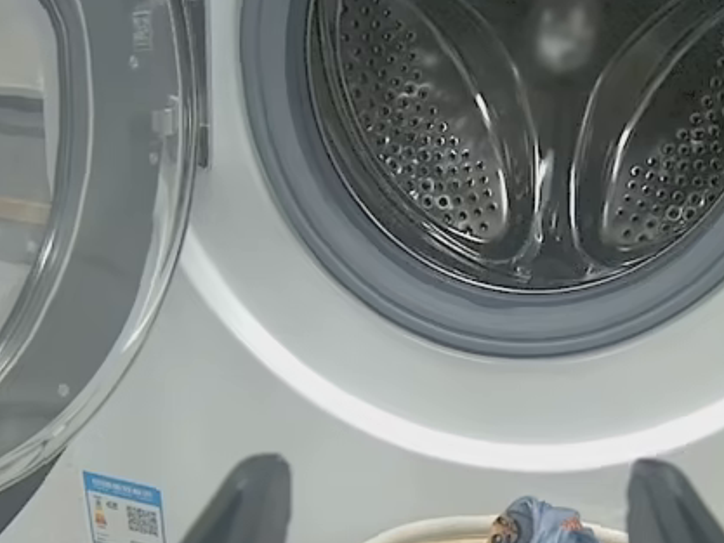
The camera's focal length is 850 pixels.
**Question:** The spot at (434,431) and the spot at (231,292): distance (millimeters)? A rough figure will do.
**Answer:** ~173 millimetres

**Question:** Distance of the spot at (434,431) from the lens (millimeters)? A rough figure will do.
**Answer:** ~616 millimetres

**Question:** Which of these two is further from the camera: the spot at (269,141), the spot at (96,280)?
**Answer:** the spot at (269,141)

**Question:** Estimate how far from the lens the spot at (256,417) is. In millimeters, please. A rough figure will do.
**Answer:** ~640 millimetres

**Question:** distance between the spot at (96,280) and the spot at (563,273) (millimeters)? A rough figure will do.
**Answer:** ~278 millimetres

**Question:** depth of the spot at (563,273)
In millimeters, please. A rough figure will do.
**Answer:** ~549 millimetres

